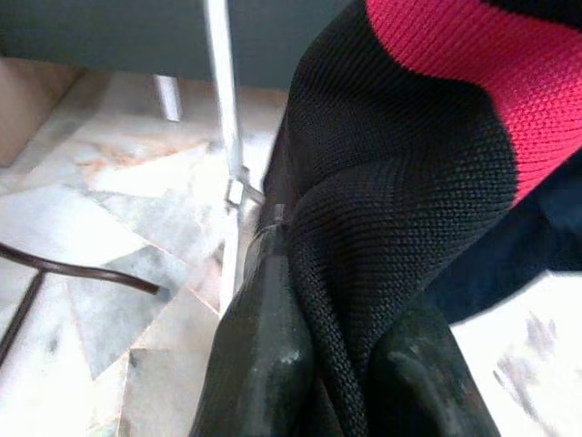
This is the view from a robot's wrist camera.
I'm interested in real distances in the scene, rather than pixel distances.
From point (140, 224) to point (169, 380) it is 375 millimetres.
The scene depth at point (141, 211) is 903 millimetres.
Depth-wise, of point (356, 111) and point (169, 380), the nearer is point (356, 111).
Of point (426, 90) and point (140, 224), the more distant from the viewpoint is point (140, 224).
Weighing point (274, 294) against point (52, 330) for camera distance, the nearer is point (274, 294).
The 3D distance between point (356, 111) and point (141, 211) comes to 918 millimetres.
